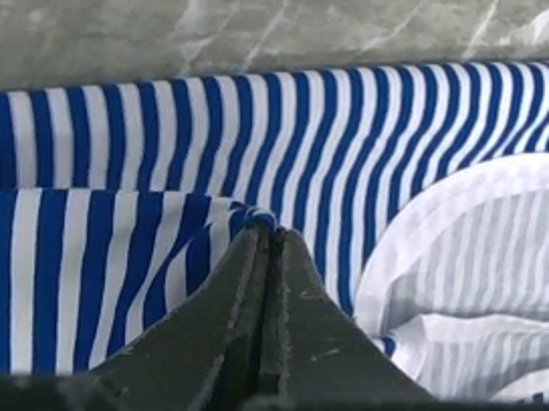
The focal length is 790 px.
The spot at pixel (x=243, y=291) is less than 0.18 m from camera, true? Yep.
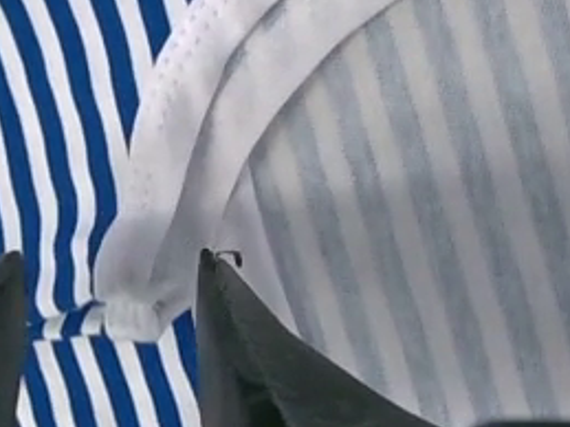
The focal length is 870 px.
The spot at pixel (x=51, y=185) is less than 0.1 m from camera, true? Nope.
